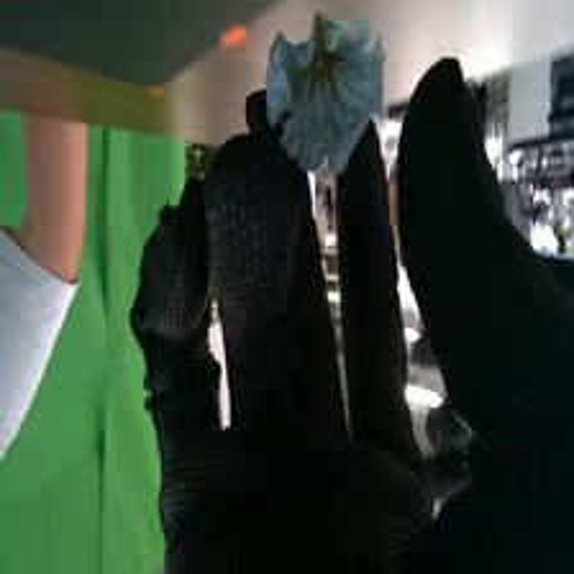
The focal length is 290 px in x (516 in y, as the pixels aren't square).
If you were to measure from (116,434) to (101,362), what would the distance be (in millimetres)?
193

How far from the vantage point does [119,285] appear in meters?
1.279

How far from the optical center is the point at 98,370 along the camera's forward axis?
1248 millimetres

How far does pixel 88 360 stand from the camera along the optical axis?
3.991 feet

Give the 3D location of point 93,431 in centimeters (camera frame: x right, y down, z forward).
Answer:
(-85.1, 35.7, 124.1)

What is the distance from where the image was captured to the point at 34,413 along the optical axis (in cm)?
109.0

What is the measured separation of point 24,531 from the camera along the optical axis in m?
1.090

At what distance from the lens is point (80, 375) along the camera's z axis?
1197 millimetres

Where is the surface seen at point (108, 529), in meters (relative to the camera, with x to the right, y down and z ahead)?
(-0.814, 0.616, 1.286)

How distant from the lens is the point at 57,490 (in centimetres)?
115.7

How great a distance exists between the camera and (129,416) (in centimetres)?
128.6

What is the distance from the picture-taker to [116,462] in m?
1.286

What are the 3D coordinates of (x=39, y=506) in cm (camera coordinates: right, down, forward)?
(-97.6, 48.5, 111.9)
